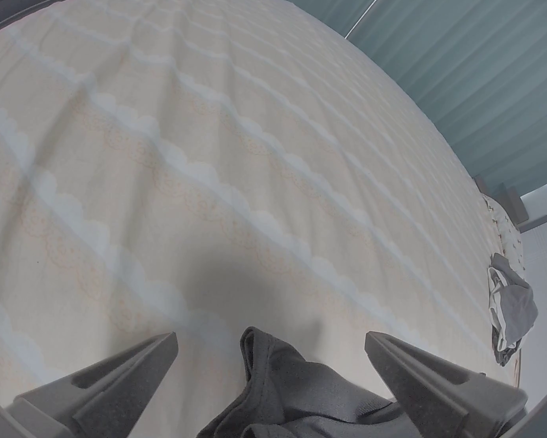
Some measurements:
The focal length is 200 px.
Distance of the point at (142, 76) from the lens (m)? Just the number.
0.148

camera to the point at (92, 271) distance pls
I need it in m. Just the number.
0.084

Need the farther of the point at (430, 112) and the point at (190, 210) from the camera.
point at (430, 112)

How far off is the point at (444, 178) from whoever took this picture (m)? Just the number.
0.467

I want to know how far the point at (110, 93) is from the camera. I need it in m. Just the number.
0.128

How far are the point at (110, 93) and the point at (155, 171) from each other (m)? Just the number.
0.095

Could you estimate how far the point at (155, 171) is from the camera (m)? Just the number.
0.123

